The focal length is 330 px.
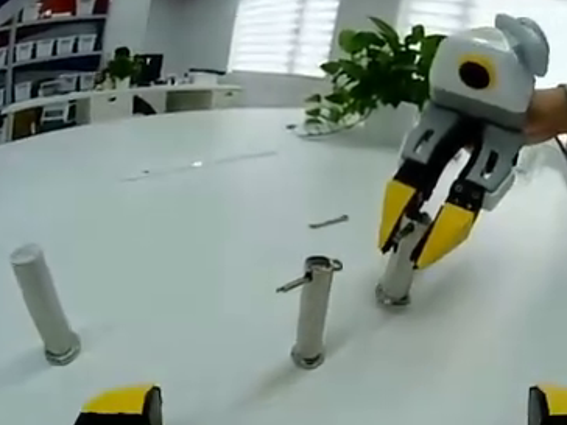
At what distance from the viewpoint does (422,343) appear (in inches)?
7.25

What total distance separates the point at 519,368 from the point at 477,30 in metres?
0.239

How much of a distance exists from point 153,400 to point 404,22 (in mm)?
2938

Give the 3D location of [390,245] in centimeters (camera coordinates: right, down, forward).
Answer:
(7.0, 2.1, 20.7)

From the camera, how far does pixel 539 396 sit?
0.071m

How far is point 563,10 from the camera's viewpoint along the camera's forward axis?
1.377 meters

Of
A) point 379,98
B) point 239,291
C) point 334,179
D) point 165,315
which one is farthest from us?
point 379,98

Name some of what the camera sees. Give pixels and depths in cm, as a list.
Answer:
- loose cotter pin (329, 220): 34.4 cm

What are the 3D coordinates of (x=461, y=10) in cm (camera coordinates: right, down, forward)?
(127.9, -163.8, 193.7)

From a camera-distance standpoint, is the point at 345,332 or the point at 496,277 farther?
the point at 496,277

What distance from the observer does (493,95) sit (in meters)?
0.183

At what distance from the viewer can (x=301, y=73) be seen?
3.254m

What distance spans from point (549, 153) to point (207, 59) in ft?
14.086

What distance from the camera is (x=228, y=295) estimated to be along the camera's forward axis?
21.8 cm

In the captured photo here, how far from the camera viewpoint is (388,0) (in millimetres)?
2337

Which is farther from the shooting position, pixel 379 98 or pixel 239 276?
pixel 379 98

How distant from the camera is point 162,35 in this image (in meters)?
4.602

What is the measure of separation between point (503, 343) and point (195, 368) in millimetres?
206
